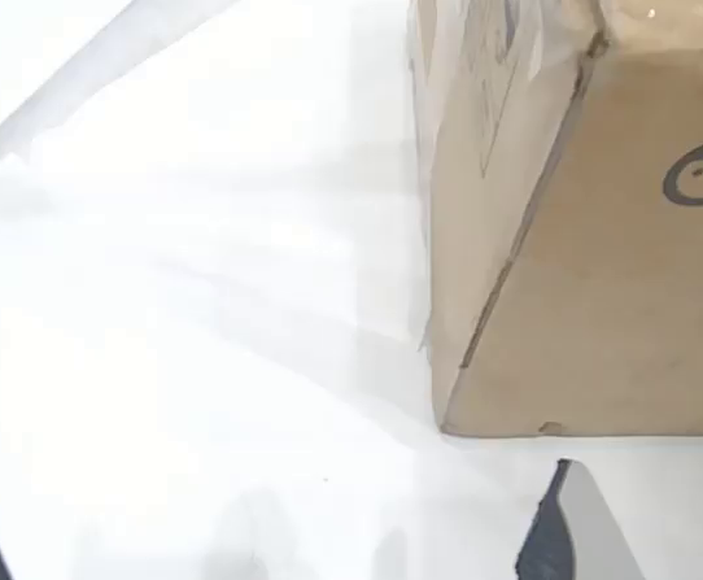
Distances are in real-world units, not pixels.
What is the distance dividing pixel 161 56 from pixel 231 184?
0.11 m

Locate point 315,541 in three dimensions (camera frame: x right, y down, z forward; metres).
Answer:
(-0.011, 0.093, 0.222)

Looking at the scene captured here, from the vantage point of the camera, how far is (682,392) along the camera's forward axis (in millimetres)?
216

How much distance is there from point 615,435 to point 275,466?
0.420 feet

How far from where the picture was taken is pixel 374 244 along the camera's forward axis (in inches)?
11.68

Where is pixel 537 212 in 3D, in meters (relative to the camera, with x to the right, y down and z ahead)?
(0.038, -0.015, 0.143)

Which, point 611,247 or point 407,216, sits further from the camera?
point 407,216

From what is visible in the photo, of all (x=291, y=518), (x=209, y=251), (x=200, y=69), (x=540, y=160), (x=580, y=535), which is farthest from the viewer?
(x=200, y=69)

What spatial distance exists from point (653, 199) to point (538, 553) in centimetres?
7.5

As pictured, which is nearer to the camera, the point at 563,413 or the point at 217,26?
the point at 563,413

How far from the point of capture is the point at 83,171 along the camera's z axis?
1.064ft

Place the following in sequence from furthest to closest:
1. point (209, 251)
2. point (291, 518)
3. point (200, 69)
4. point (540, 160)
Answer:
1. point (200, 69)
2. point (209, 251)
3. point (291, 518)
4. point (540, 160)

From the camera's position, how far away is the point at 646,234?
0.492 ft

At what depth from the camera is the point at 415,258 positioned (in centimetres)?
29.3

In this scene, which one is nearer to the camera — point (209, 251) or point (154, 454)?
point (154, 454)

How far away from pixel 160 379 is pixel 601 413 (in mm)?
170

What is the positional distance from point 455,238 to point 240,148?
15.4 cm

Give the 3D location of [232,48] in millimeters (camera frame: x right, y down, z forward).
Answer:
(-66, -131, 369)

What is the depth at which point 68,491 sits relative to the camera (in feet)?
0.75

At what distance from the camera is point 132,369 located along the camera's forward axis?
262 mm

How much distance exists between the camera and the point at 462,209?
0.681ft

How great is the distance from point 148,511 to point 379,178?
188mm

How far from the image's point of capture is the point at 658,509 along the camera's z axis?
9.17 inches
